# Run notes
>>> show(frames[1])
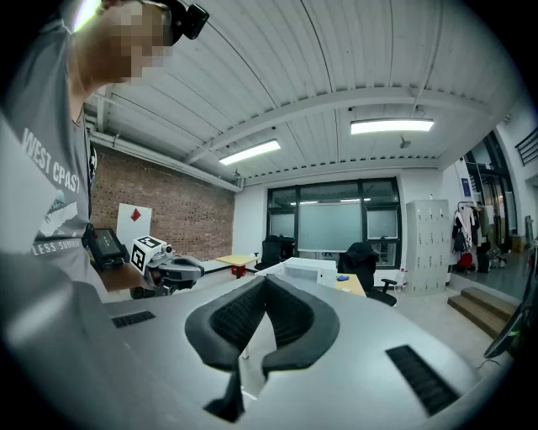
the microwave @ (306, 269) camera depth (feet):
3.3
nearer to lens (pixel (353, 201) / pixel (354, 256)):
pixel (354, 256)
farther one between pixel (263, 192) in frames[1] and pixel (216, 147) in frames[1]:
pixel (263, 192) in frames[1]
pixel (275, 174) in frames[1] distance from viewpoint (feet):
12.0
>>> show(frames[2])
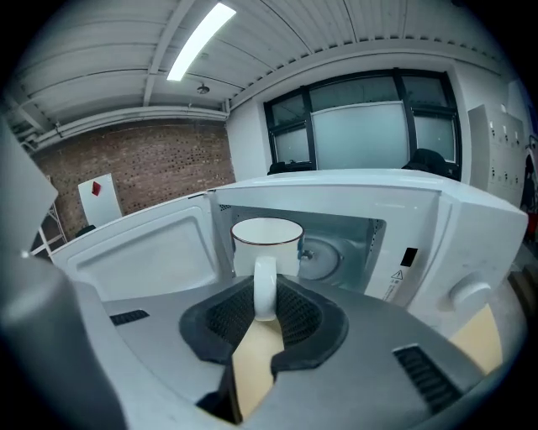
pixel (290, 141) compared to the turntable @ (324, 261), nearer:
turntable @ (324, 261)
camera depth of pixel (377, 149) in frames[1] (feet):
6.7
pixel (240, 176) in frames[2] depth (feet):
11.0
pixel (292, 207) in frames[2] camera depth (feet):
0.5
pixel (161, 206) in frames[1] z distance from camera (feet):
7.6
